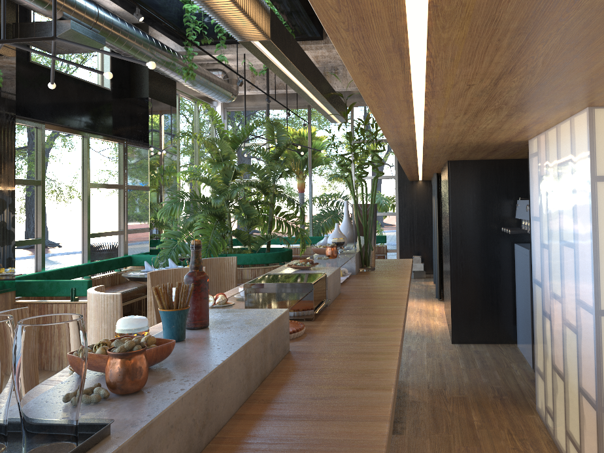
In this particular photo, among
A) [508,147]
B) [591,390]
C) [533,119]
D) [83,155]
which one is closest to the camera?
[591,390]

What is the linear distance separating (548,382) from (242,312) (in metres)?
2.63

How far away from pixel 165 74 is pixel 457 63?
7.44 meters

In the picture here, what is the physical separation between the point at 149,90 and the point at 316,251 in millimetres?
5996

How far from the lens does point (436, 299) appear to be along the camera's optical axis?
921cm

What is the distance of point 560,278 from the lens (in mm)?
3377

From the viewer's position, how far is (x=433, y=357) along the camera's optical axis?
19.3 ft

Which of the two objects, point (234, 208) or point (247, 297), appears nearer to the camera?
point (247, 297)

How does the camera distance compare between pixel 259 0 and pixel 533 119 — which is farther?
pixel 533 119

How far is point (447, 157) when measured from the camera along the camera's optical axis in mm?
5792

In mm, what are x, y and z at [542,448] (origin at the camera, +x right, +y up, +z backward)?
(1529, -1407, -3649)

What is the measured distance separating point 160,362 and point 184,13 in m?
7.66

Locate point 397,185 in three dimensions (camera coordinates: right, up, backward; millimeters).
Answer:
(2102, 901, -12606)

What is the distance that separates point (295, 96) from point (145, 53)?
18.5ft

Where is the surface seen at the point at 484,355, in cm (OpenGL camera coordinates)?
(184, -131, -583)

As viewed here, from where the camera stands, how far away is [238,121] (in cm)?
1334

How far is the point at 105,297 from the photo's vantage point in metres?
3.31

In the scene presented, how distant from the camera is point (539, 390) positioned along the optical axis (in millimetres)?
4145

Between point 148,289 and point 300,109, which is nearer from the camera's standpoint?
point 148,289

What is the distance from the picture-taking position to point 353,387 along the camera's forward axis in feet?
5.58

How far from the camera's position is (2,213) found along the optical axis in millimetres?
6190

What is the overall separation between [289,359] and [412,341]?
4772mm

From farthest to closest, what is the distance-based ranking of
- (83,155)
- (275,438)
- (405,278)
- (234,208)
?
(234,208), (83,155), (405,278), (275,438)
